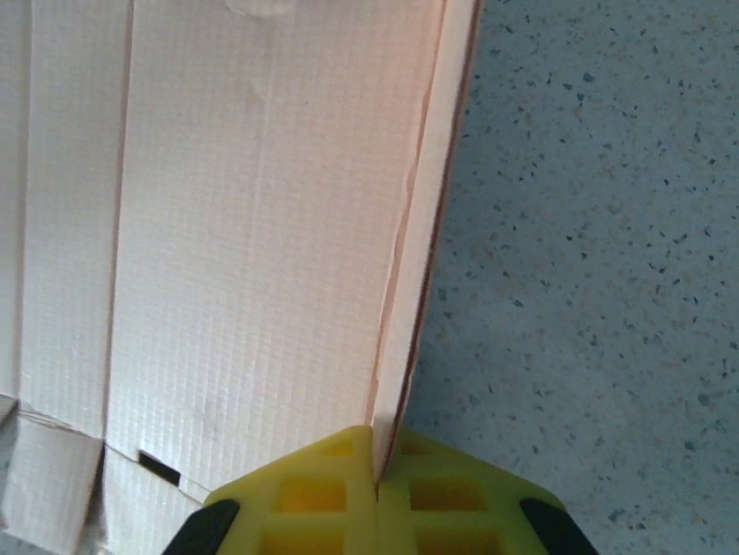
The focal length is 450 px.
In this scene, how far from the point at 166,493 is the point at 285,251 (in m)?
0.09

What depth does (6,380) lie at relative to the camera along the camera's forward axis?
6.30 inches

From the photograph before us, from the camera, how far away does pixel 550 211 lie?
0.17 metres

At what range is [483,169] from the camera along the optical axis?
6.97 inches

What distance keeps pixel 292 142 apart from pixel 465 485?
0.09 metres

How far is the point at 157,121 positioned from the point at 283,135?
43mm

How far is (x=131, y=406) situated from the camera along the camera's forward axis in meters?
0.14

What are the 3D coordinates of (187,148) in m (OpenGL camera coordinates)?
(-0.052, 0.038, -0.127)

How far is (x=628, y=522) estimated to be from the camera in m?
0.16

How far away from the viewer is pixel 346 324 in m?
0.11

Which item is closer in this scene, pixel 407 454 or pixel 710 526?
pixel 407 454

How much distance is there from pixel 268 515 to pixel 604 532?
0.15 m

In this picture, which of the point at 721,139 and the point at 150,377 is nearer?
the point at 150,377

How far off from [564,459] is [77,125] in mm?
198

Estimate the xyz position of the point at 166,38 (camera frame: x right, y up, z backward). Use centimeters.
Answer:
(-5.8, 6.9, -12.7)

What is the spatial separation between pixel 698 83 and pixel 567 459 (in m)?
0.15

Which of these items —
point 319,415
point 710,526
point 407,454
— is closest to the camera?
point 407,454

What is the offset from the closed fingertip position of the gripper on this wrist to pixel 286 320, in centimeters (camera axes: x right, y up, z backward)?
(-2.4, 2.4, -2.7)

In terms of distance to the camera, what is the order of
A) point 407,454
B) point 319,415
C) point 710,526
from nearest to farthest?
point 407,454 < point 319,415 < point 710,526

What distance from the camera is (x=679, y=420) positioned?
16.1cm

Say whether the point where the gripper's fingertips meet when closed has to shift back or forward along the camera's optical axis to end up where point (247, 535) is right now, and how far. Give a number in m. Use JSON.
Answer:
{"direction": "back", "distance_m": 0.036}

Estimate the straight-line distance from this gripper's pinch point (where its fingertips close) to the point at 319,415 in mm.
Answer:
30

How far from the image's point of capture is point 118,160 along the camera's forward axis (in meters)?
0.14

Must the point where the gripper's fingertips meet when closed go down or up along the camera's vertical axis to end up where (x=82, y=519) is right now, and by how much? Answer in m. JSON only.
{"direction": "down", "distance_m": 0.046}

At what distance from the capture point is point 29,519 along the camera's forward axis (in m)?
0.16

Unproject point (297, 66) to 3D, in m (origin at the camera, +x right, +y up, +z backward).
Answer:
(-0.018, 0.054, -0.112)

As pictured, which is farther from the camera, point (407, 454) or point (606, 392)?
point (606, 392)
